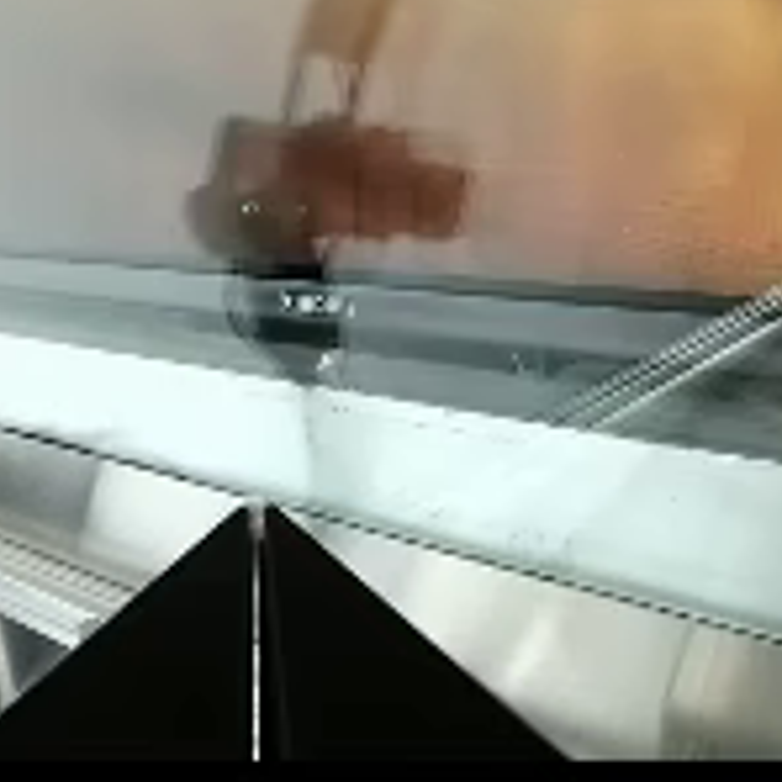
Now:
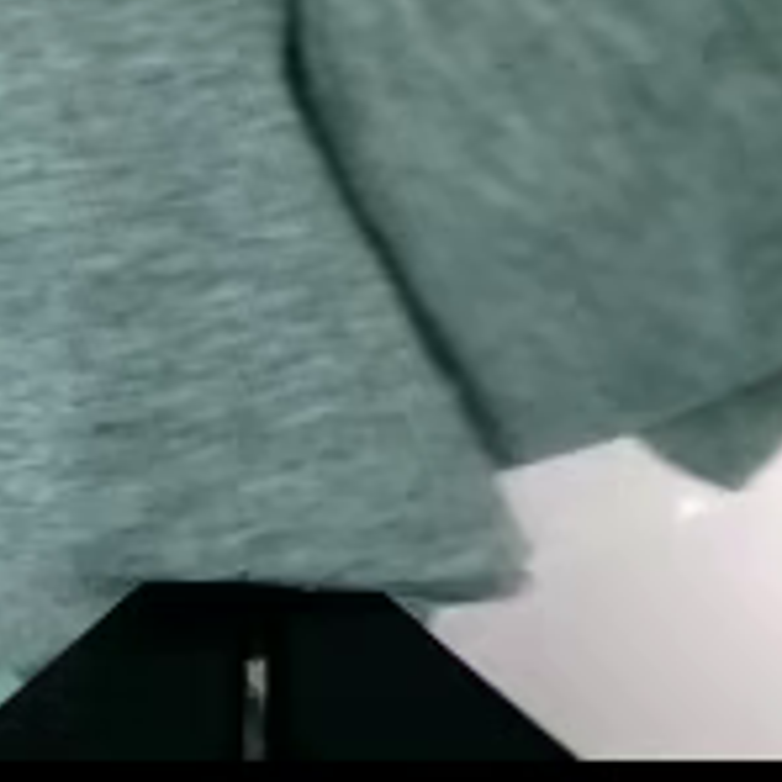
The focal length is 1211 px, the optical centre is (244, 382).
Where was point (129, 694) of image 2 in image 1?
on the gripper
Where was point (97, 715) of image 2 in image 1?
on the gripper
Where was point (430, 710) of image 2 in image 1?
on the gripper
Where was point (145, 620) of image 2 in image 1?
on the gripper
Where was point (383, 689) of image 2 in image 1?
on the gripper
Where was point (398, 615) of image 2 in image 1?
on the gripper
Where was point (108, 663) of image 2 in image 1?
on the gripper
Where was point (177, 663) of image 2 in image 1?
on the gripper
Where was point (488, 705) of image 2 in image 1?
on the gripper
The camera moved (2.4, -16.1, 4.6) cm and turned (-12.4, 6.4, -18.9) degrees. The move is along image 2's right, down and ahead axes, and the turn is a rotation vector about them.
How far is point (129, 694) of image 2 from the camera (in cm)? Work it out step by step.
Match in image 1: it moves with the camera, so can't triangulate
Estimated depth ~ 11.0 cm
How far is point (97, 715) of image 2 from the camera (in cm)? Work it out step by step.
Match in image 1: it moves with the camera, so can't triangulate
Estimated depth ~ 10.6 cm
